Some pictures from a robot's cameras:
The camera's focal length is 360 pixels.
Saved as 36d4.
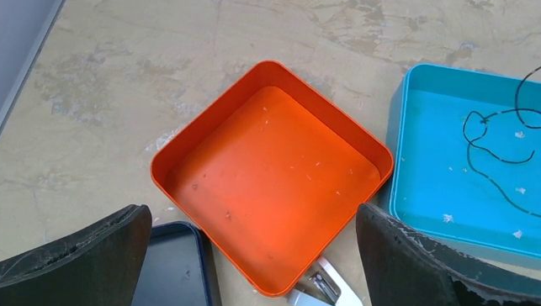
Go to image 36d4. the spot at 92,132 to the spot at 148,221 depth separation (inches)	11
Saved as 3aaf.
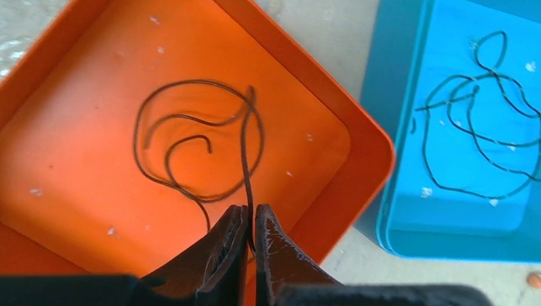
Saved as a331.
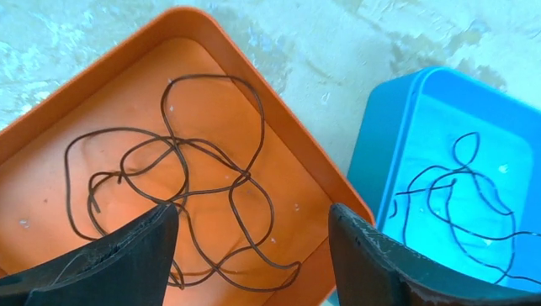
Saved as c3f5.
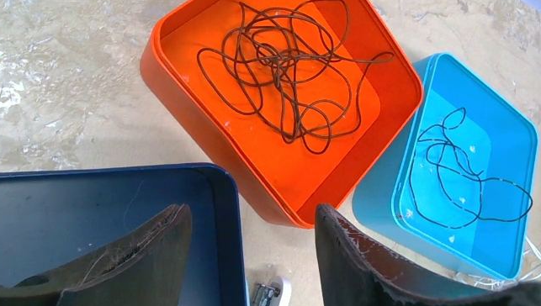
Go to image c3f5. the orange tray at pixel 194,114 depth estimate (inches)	10
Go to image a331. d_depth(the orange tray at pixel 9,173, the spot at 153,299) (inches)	4
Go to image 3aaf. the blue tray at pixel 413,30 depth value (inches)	8
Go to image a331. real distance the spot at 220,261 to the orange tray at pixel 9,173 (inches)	6
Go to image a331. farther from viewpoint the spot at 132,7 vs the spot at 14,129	spot at 132,7
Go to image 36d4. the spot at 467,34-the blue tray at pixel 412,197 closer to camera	blue tray at pixel 412,197
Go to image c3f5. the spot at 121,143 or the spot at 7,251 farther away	spot at 121,143
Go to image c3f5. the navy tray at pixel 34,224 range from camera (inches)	9
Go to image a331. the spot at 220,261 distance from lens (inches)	10
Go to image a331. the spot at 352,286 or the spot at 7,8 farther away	spot at 7,8
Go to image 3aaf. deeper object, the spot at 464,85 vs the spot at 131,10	spot at 464,85
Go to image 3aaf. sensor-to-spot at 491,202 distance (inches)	12
